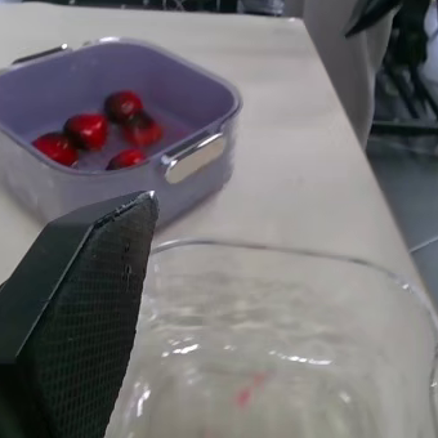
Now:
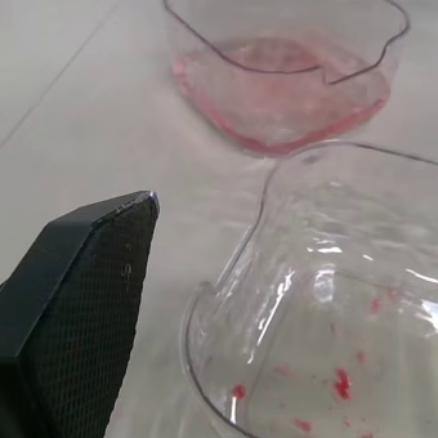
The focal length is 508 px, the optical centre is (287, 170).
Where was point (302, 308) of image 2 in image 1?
[165, 419]
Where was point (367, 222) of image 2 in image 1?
[225, 307]
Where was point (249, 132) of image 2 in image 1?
hidden
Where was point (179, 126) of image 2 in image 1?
[8, 233]
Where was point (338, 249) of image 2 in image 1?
[196, 345]
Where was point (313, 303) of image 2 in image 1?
[177, 411]
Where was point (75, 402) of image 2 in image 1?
on the gripper
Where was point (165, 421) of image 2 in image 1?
out of view
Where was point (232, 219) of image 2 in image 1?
hidden
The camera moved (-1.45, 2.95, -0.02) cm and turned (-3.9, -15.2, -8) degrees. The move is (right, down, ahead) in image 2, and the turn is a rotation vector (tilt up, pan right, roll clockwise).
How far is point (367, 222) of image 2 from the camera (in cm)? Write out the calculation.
In image 1: (225, 307)
Lens distortion: small
With the camera's turn undone = (225, 307) rotated by (3.9, 15.2, 8) degrees = (344, 270)
Shift in y = 270 - 222 = 48 px
Pixels from centre = 270 - 170 = 100 px
Depth = (focal length × move down - pixels from centre × move ahead) / shift = (508 × 2.95 - 100 × (-0.02)) / 48 = (1498.6 - (-2)) / 48 = 1500.6 / 48 = 31.3 cm
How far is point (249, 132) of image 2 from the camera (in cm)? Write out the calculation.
In image 1: hidden, so can't triangulate
Depth by eye ≈ 33.3 cm
